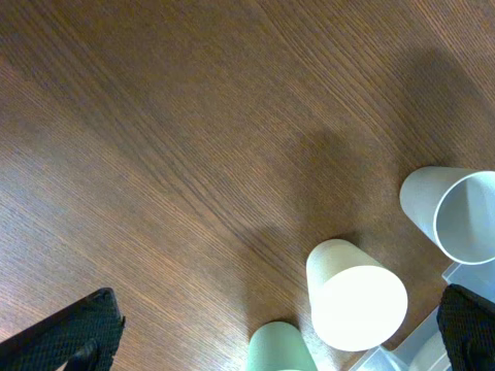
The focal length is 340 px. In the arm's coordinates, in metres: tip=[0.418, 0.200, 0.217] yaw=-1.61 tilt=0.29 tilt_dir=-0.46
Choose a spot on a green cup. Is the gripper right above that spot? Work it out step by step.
Green cup: pixel (278, 353)
Spot straight below the gripper: (253, 175)
Offset right in the picture ≈ 0.018 m
Offset up in the picture ≈ -0.149 m
Picture right, in the arm's axes = (cos(yaw), sin(yaw)) = (cos(-1.61), sin(-1.61)) = (-0.039, -0.999)
Picture up, in the arm's axes = (-sin(yaw), cos(yaw)) = (0.999, -0.039)
Move = offset right * picture right + offset up * picture up = 0.018 * (-0.039, -0.999) + (-0.149) * (0.999, -0.039) = (-0.150, -0.012) m
Goal = tip + move = (0.418, 0.200) + (-0.150, -0.012) = (0.268, 0.188) m
Distance to move = sqrt((-0.150)^2 + (-0.012)^2) = 0.150 m
Lined up (within 0.02 m)? 0.150 >= 0.02, so no
